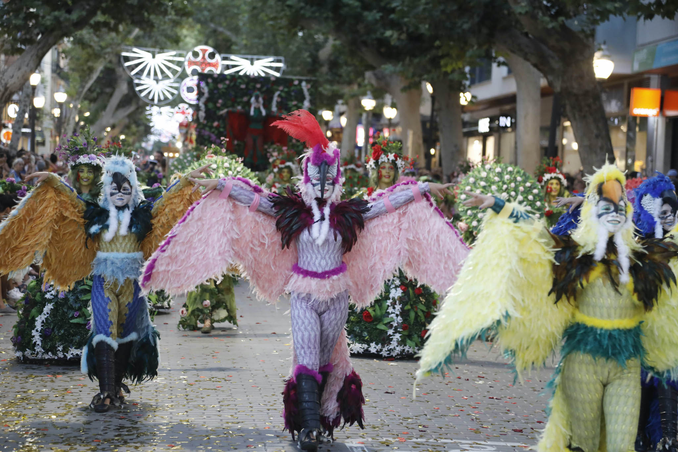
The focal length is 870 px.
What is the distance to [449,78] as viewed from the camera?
2197cm

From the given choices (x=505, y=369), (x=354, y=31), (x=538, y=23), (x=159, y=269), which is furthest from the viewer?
(x=354, y=31)

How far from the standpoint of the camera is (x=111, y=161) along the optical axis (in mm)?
6992

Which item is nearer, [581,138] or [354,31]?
[581,138]

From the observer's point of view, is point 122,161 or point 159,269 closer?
point 159,269

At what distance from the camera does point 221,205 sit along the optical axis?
19.7ft

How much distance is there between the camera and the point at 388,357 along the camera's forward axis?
955 cm

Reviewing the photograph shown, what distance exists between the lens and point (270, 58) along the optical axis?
2159cm

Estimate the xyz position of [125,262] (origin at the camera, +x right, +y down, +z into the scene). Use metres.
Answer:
(-1.70, 0.29, 6.91)

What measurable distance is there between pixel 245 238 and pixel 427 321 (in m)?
3.99

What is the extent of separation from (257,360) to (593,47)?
804 cm

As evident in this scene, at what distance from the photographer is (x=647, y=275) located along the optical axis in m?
4.79

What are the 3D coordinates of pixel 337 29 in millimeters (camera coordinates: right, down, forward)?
(-30, -5020, 22328)

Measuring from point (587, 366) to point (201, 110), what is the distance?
15564 mm

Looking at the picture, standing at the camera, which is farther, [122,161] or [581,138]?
[581,138]

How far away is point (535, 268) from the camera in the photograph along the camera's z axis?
4.83 m

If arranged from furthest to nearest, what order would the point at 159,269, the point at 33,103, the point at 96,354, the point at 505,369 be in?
the point at 33,103, the point at 505,369, the point at 96,354, the point at 159,269

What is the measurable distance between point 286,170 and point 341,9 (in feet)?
23.2

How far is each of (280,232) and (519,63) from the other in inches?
558

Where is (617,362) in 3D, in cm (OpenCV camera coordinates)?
(150, 74, 469)

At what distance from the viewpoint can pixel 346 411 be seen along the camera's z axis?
606 centimetres

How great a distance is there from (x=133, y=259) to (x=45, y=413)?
4.41 ft

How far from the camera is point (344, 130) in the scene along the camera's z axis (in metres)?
36.4
